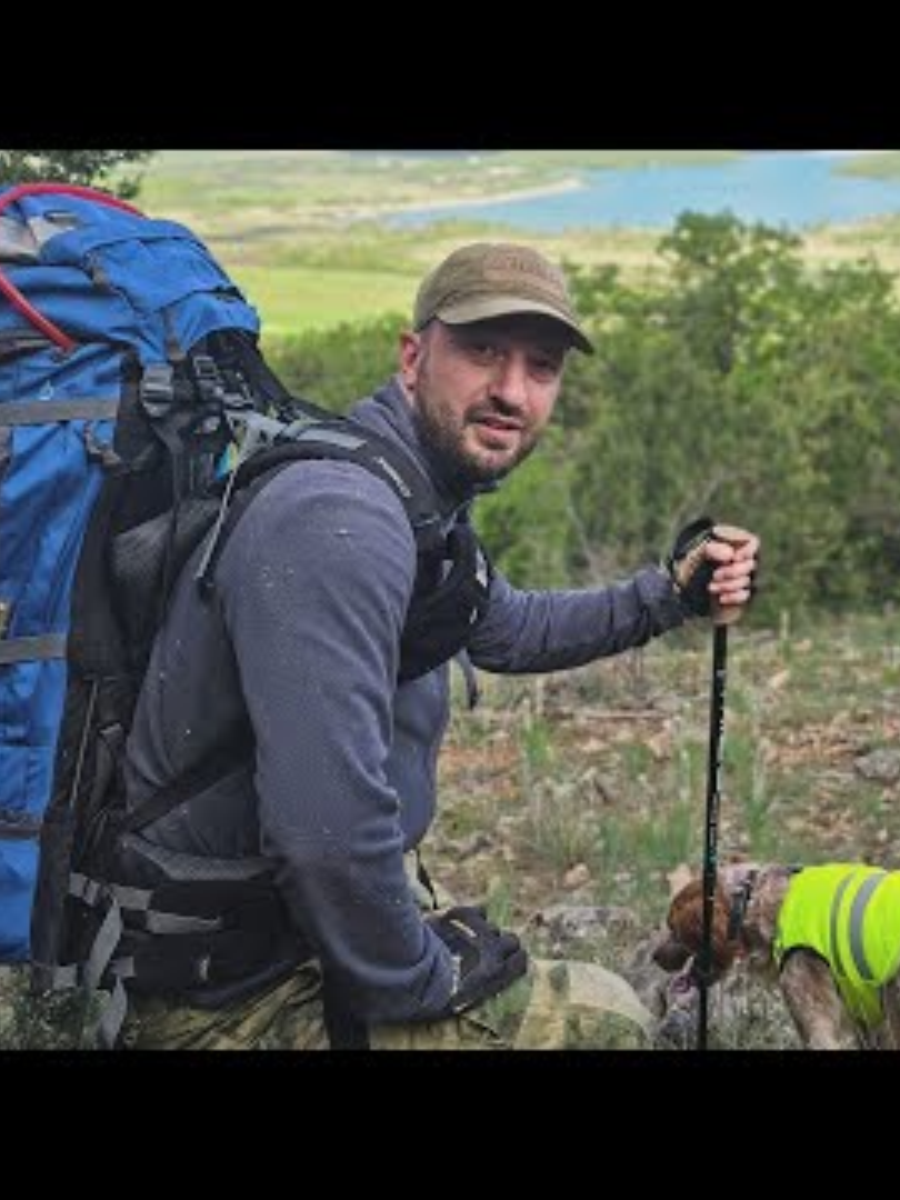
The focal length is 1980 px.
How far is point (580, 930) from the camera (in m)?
5.43
